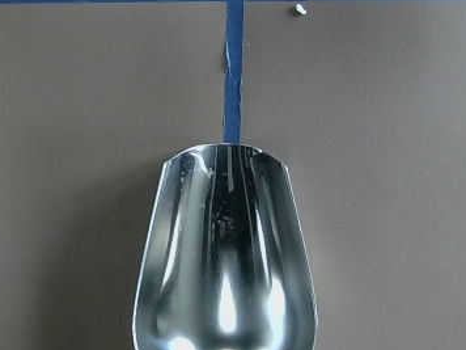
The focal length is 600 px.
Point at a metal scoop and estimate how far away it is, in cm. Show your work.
Location: (224, 312)
Opposite edges: (134, 313), (314, 313)
Apparent size = 314 − 134 = 180 px
Real size ≈ 10.0 cm
Distance from the camera = focal length × real size ÷ apparent size = 600 × 10.0 ÷ 180 = 33.3 cm
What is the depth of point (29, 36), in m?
0.374
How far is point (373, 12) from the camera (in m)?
0.353
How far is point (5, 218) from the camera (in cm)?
37.7
